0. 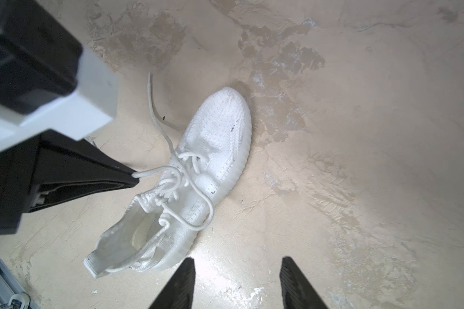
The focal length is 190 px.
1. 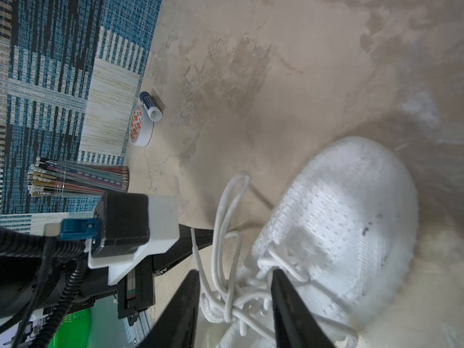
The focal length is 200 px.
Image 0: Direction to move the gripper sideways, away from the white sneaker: right.
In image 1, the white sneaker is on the right.
